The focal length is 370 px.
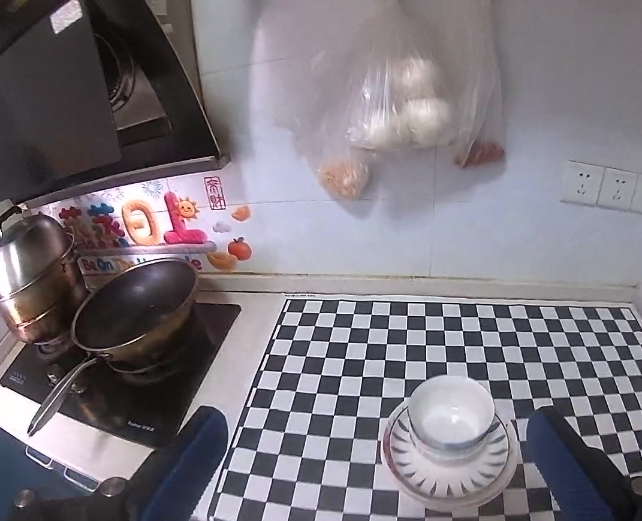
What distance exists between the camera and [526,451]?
426mm

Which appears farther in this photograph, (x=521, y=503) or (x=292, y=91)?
(x=292, y=91)

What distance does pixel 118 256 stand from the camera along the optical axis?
3.012 ft

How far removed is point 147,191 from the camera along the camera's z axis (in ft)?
2.570

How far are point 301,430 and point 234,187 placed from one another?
1.582 ft

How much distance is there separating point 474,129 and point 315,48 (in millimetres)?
293

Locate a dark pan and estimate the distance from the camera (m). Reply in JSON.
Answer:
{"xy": [135, 309], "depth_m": 0.715}

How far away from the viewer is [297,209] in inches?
28.82

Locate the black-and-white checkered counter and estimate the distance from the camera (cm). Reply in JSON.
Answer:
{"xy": [451, 338], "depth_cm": 65.3}

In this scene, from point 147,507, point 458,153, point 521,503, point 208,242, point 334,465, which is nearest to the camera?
point 147,507

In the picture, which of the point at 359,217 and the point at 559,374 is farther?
the point at 359,217

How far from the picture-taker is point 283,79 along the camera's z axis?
0.588m

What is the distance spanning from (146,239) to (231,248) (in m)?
0.246

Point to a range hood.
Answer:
(54, 85)

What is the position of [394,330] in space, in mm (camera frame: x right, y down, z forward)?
(142, 136, 691)

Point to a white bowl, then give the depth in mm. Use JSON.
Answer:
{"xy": [451, 418], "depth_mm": 397}

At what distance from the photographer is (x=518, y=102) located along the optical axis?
1.680ft

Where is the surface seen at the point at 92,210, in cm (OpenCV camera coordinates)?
(-62.0, -14.8, 85.0)

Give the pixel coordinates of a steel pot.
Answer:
[32,267]

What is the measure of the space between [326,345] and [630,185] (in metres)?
0.682

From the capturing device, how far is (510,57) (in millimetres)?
473

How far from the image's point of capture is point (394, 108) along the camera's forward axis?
1.563 feet
